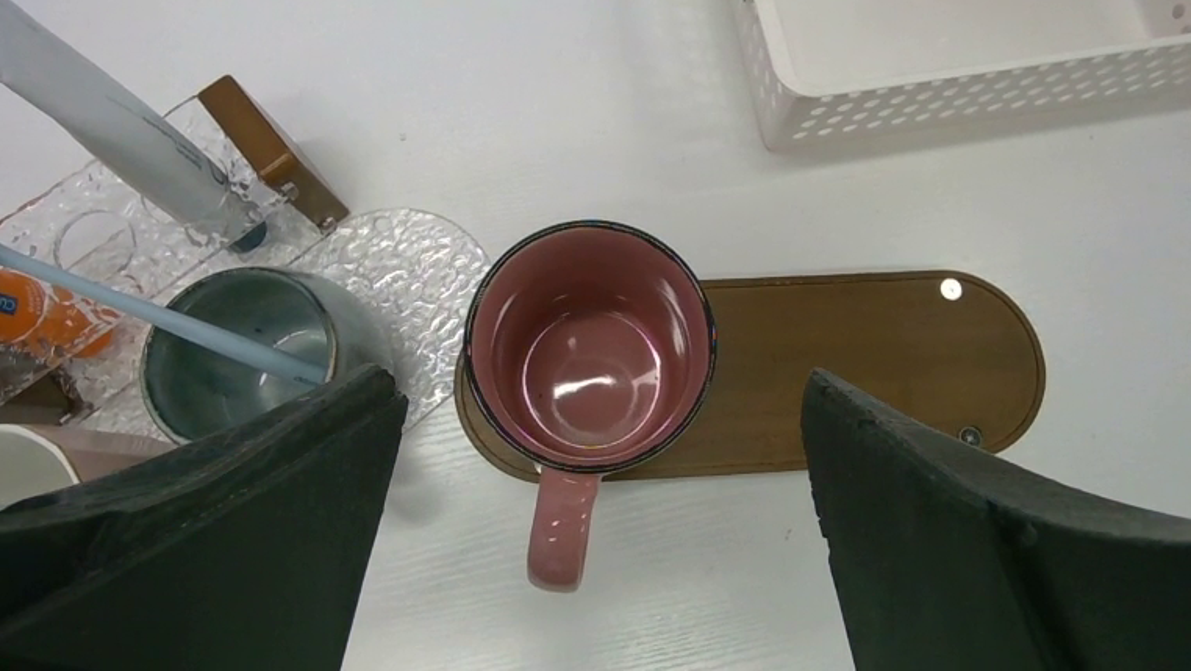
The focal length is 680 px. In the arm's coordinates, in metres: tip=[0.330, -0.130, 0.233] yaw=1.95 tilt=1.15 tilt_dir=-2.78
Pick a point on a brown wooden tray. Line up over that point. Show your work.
Brown wooden tray: at (943, 354)
Going straight down, the gripper lands at: (599, 437)
Gap right in the image: about 0.181 m
Gap up in the image: about 0.045 m
Image right, in the arm's axes = (cos(yaw), sin(yaw)) = (cos(1.95), sin(1.95)) = (-0.370, 0.929)
Image up, in the arm's axes = (-sin(yaw), cos(yaw)) = (-0.929, -0.370)
Move = gap right * image right + gap up * image up = 0.181 * (-0.370, 0.929) + 0.045 * (-0.929, -0.370) = (-0.109, 0.151) m
Goal = tip + move = (0.330, -0.130) + (-0.109, 0.151) = (0.221, 0.021) m
Length of the move = sqrt((-0.109)^2 + 0.151^2) = 0.186 m
Lined up before moving (within 0.02 m)? 0.186 >= 0.02, so no
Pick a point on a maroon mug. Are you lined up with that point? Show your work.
Maroon mug: at (588, 343)
Going straight down, the gripper lands at: (599, 437)
Gap right in the image: about -0.006 m
Gap up in the image: about 0.048 m
Image right, in the arm's axes = (cos(yaw), sin(yaw)) = (cos(1.95), sin(1.95)) = (-0.370, 0.929)
Image up, in the arm's axes = (-sin(yaw), cos(yaw)) = (-0.929, -0.370)
Move = gap right * image right + gap up * image up = -0.006 * (-0.370, 0.929) + 0.048 * (-0.929, -0.370) = (-0.042, -0.023) m
Goal = tip + move = (0.330, -0.130) + (-0.042, -0.023) = (0.288, -0.153) m
Length of the move = sqrt((-0.042)^2 + (-0.023)^2) = 0.048 m
Lined up (within 0.02 m)? 0.048 >= 0.02, so no
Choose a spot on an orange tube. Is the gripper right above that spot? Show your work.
Orange tube: at (8, 310)
Going straight down, the gripper lands at: (599, 437)
Gap right in the image: about -0.257 m
Gap up in the image: about 0.047 m
Image right, in the arm's axes = (cos(yaw), sin(yaw)) = (cos(1.95), sin(1.95)) = (-0.370, 0.929)
Image up, in the arm's axes = (-sin(yaw), cos(yaw)) = (-0.929, -0.370)
Move = gap right * image right + gap up * image up = -0.257 * (-0.370, 0.929) + 0.047 * (-0.929, -0.370) = (0.051, -0.256) m
Goal = tip + move = (0.330, -0.130) + (0.051, -0.256) = (0.381, -0.386) m
Length of the move = sqrt(0.051^2 + (-0.256)^2) = 0.261 m
Lined up (within 0.02 m)? 0.261 >= 0.02, so no
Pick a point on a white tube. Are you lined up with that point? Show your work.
White tube: at (27, 60)
Going straight down, the gripper lands at: (599, 437)
Gap right in the image: about -0.188 m
Gap up in the image: about 0.108 m
Image right, in the arm's axes = (cos(yaw), sin(yaw)) = (cos(1.95), sin(1.95)) = (-0.370, 0.929)
Image up, in the arm's axes = (-sin(yaw), cos(yaw)) = (-0.929, -0.370)
Move = gap right * image right + gap up * image up = -0.188 * (-0.370, 0.929) + 0.108 * (-0.929, -0.370) = (-0.031, -0.215) m
Goal = tip + move = (0.330, -0.130) + (-0.031, -0.215) = (0.299, -0.345) m
Length of the move = sqrt((-0.031)^2 + (-0.215)^2) = 0.217 m
Lined up (within 0.02 m)? 0.217 >= 0.02, so no
